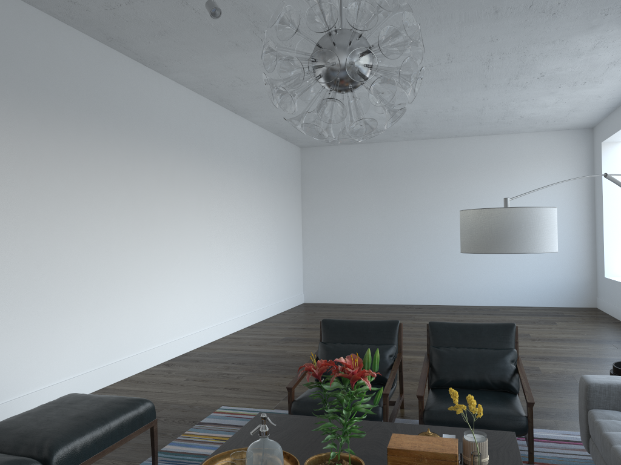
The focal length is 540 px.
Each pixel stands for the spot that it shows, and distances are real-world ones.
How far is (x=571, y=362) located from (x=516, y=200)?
4982 mm

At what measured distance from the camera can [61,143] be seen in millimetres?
4525

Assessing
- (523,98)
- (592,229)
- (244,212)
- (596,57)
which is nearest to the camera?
(596,57)

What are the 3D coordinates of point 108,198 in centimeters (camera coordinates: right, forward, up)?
(-192, 510, 32)

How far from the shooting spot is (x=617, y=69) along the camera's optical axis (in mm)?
6182

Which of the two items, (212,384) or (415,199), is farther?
(415,199)

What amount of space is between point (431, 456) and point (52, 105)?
398cm

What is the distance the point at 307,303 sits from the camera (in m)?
11.1

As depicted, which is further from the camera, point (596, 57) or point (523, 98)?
point (523, 98)

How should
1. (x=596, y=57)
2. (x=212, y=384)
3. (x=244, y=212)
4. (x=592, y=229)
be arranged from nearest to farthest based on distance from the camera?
(x=212, y=384), (x=596, y=57), (x=244, y=212), (x=592, y=229)

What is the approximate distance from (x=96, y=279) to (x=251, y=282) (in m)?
3.73

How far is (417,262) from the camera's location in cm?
1050

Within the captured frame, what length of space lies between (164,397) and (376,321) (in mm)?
1953

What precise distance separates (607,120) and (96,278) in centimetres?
804

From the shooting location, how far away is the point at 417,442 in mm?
2218

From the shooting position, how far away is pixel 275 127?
9.07 meters

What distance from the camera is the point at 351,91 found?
1781mm

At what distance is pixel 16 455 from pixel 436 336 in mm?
2792

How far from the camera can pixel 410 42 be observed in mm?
1761

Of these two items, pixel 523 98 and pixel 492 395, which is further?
pixel 523 98

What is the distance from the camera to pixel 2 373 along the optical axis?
3.90 meters

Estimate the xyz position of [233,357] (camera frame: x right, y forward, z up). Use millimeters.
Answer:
(-881, 6130, -1427)

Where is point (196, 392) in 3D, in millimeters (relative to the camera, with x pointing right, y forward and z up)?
(-1013, 4766, -1416)
